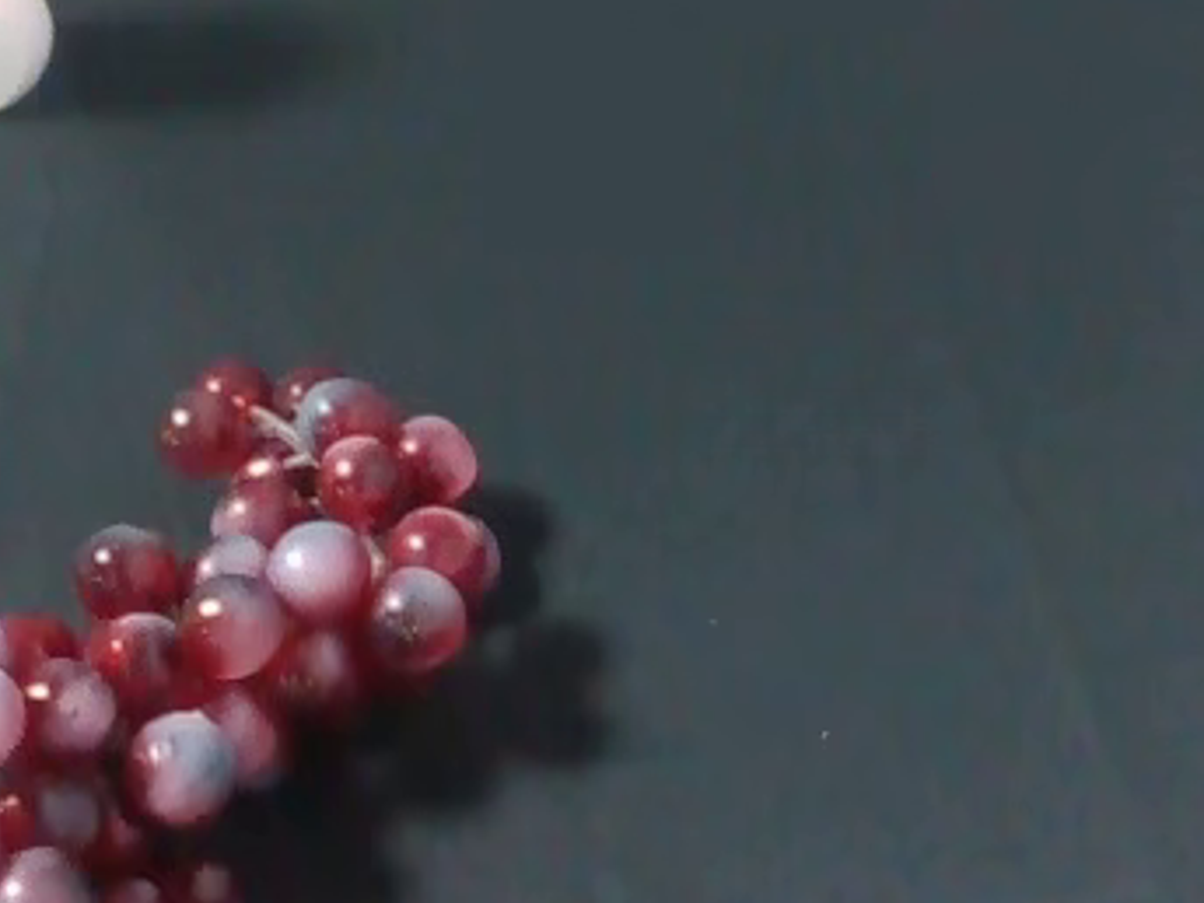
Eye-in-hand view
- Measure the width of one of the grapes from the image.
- Approximately 1.8 centimetres.
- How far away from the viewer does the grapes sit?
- Approximately 37.6 centimetres.
